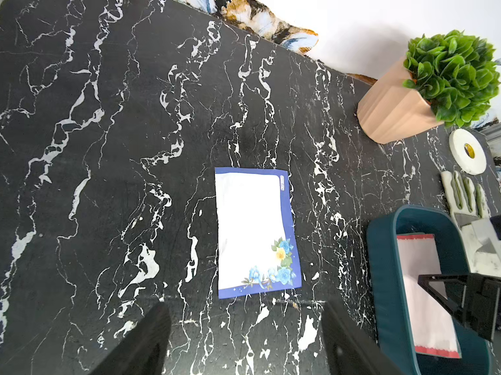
What's the straight-line gap from fingertip to the stationery paper at (259, 261)?
Answer: around 0.210 m
